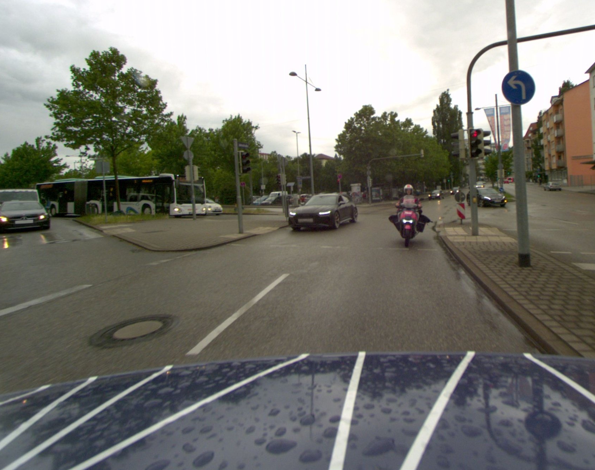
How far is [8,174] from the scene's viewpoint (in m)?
57.2

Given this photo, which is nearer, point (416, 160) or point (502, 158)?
point (502, 158)

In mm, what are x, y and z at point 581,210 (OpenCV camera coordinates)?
(16723, -1273, 15970)

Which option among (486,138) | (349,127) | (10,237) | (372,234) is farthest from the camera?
(349,127)

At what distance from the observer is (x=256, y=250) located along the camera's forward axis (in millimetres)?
10138

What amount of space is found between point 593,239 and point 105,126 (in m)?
22.2

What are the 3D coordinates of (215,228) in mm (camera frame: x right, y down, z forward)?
(-3396, -386, 15558)

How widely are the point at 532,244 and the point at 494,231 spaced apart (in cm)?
226

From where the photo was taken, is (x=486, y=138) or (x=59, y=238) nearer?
(x=486, y=138)

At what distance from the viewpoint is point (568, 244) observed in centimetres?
738

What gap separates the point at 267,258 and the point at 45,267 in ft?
17.2

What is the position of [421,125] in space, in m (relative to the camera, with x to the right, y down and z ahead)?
(25.63, -22.10, 60.03)

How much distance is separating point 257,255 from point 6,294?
4.58m

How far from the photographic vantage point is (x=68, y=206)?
29378 mm

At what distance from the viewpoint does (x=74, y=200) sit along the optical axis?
94.2ft

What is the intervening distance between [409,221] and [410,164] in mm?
42615

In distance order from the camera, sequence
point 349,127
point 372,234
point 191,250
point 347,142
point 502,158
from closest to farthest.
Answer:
point 191,250 < point 372,234 < point 502,158 < point 349,127 < point 347,142

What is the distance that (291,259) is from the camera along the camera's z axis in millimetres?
8300

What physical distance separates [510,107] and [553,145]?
2860 inches

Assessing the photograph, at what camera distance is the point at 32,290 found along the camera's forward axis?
7.28 metres

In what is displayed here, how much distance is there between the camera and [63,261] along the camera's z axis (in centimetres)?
1004

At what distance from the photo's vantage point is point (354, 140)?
40.0 metres

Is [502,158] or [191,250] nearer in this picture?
[191,250]
